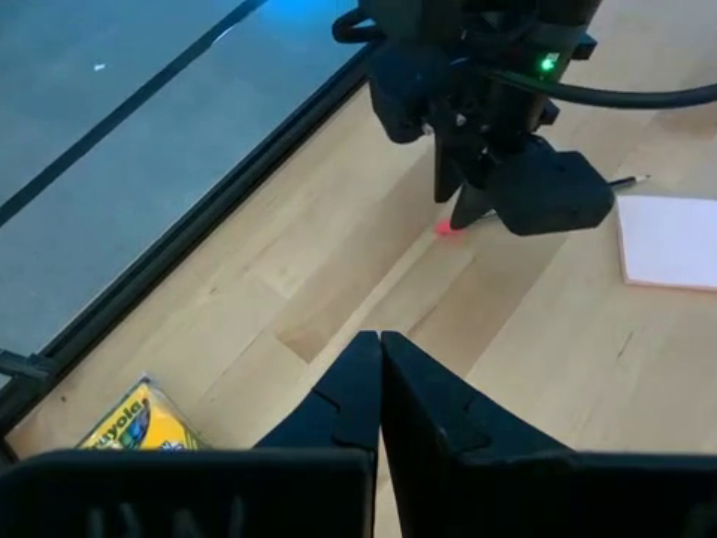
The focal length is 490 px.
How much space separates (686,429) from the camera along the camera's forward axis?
0.32 meters

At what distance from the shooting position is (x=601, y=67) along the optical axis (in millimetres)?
473

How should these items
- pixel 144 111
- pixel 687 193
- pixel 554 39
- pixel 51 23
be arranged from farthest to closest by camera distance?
pixel 51 23 → pixel 144 111 → pixel 687 193 → pixel 554 39

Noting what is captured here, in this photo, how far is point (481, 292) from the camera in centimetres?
37.8

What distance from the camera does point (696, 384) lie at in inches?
13.21

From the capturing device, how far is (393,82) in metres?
0.27

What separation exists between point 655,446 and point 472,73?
262mm

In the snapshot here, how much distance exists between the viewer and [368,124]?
0.46 m

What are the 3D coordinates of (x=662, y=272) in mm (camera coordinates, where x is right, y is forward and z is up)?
(225, 368, -3)

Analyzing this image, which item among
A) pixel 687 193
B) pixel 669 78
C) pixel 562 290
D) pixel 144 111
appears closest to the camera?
pixel 562 290

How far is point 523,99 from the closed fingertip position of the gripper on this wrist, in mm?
221

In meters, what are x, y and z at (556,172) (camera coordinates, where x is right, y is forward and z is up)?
(0.107, 0.268, 0.052)

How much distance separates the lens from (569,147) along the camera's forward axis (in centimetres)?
43.4

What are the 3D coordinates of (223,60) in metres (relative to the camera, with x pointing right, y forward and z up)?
(-0.501, 1.761, 0.768)

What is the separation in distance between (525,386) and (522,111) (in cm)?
18.4

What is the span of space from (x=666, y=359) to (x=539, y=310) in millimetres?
89

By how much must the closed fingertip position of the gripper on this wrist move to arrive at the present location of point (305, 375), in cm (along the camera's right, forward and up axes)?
(-4.4, 24.8, -5.9)

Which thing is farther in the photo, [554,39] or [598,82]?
[598,82]

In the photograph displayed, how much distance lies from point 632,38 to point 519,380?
14.65 inches

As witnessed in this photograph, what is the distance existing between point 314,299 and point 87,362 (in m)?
0.19

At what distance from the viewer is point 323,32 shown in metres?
1.81

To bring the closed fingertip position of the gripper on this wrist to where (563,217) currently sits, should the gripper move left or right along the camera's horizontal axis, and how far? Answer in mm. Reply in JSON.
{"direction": "right", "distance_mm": 106}

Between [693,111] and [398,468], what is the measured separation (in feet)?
1.61

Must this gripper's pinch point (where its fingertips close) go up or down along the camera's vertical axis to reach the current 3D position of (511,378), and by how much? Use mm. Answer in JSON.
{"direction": "down", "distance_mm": 58}

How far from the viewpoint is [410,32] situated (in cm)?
23.2

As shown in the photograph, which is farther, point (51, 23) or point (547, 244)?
point (51, 23)
